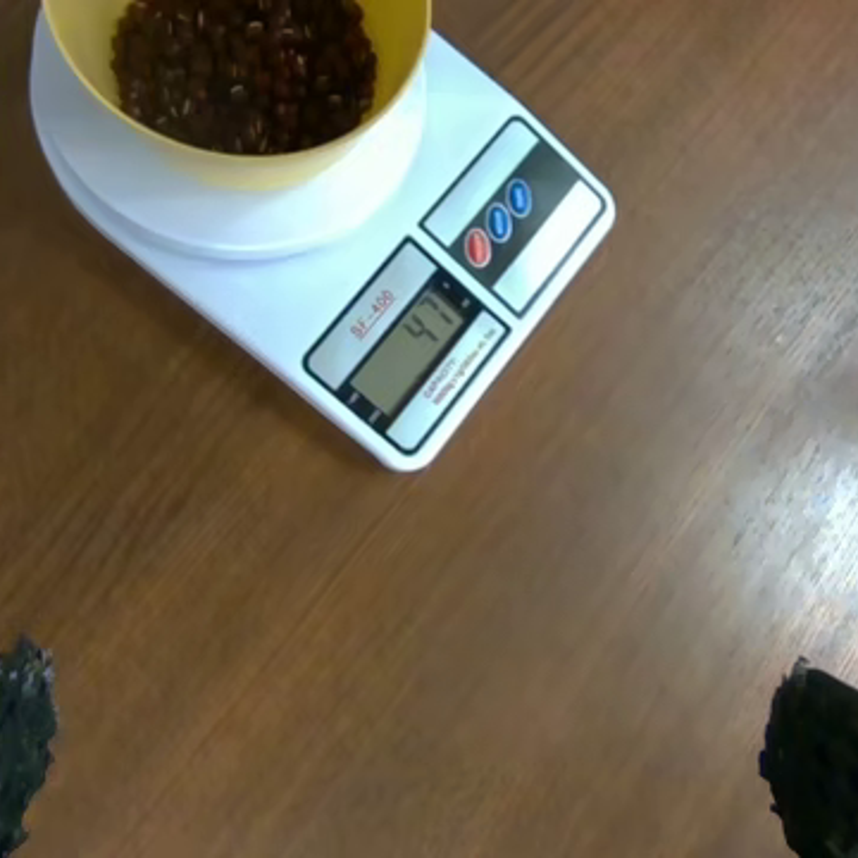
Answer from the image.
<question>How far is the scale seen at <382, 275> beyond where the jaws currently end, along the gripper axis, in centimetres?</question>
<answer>22</answer>
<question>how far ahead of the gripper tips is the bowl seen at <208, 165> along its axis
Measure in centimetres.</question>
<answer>18</answer>
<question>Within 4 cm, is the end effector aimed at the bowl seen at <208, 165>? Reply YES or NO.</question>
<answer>NO</answer>
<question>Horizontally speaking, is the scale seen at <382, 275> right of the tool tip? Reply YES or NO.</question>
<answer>NO</answer>
